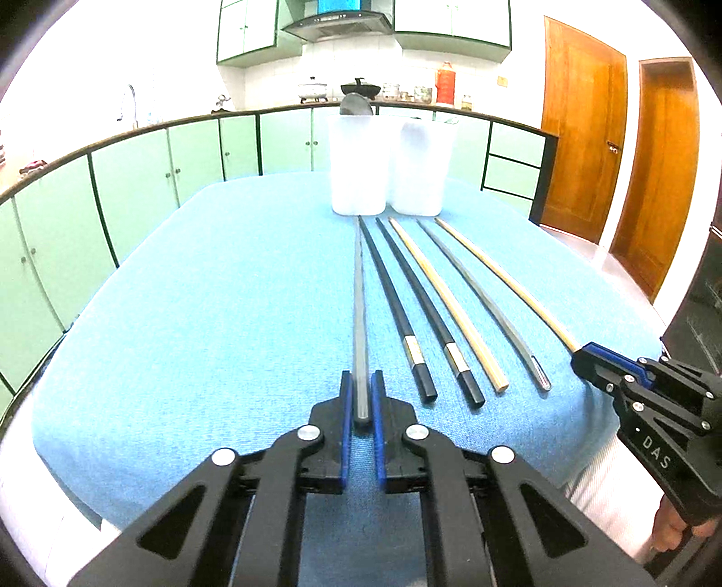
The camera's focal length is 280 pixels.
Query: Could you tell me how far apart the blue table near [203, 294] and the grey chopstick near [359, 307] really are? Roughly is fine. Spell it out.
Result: One hundred eighteen millimetres.
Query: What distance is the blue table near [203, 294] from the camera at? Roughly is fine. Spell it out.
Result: One hundred eighty-five millimetres.
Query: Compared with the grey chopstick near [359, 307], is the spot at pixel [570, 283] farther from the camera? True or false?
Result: True.
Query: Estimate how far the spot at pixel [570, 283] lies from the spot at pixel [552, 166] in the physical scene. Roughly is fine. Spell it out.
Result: One thousand seven hundred one millimetres.
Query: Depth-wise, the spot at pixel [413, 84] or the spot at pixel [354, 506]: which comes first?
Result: The spot at pixel [354, 506].
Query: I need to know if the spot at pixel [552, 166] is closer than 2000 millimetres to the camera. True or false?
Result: True.
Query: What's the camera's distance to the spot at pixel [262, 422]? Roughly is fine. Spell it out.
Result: One hundred twelve millimetres.
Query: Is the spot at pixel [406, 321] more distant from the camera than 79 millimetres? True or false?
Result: True.
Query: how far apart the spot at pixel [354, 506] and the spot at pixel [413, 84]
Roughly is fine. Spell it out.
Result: Two thousand four hundred nineteen millimetres.
